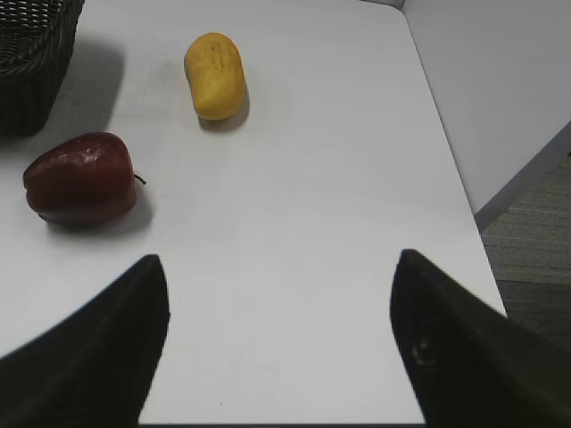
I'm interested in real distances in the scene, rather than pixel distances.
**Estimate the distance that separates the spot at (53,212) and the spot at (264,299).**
18.3 cm

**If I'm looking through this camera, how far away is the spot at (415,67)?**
61.5 cm

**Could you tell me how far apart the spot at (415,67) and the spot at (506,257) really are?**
101.8 cm

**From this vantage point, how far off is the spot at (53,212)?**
35.3 cm

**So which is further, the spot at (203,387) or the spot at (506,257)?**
The spot at (506,257)

